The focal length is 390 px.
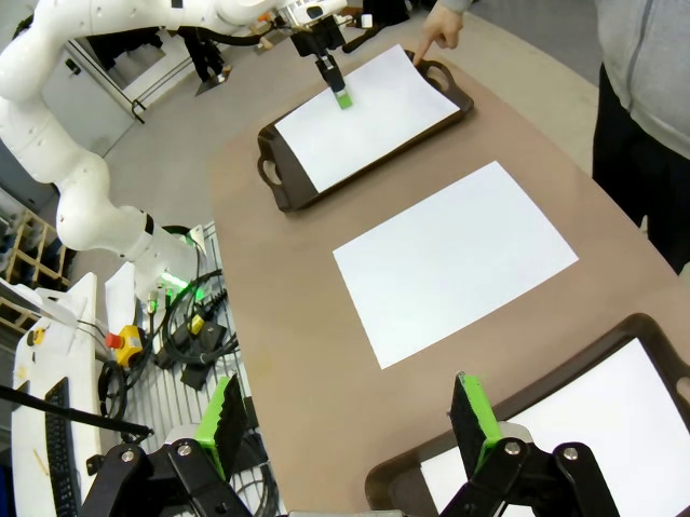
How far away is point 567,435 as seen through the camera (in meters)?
0.349

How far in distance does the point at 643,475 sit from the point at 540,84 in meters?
2.012

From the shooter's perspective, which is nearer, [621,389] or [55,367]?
[621,389]

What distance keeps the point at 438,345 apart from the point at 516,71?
6.585ft

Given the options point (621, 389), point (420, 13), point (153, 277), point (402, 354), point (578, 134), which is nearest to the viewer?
point (621, 389)

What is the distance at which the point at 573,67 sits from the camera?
5.621 ft

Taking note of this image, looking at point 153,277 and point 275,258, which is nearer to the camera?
point 275,258

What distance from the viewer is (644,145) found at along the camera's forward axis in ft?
1.648

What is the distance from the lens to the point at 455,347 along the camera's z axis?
46.2cm

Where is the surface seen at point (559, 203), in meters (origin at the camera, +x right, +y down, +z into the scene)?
(0.304, -0.080, 0.492)

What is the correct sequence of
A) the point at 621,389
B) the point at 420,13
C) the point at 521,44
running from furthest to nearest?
the point at 420,13 → the point at 521,44 → the point at 621,389

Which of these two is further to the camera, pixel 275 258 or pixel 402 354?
pixel 275 258

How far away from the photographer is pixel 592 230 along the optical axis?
45.3 centimetres

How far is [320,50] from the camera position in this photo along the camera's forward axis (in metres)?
0.629

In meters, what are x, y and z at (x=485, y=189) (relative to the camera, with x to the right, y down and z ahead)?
(0.209, -0.104, 0.553)

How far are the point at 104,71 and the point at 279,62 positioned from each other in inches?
81.31

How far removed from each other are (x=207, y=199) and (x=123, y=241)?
5.479ft

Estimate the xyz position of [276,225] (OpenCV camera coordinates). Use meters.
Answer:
(-0.122, -0.060, 0.691)

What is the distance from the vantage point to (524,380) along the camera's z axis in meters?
0.407

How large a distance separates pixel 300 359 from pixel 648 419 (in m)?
0.463

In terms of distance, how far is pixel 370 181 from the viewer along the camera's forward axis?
651 millimetres

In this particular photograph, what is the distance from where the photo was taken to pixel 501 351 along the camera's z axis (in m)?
0.434

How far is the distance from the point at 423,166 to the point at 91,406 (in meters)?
0.963
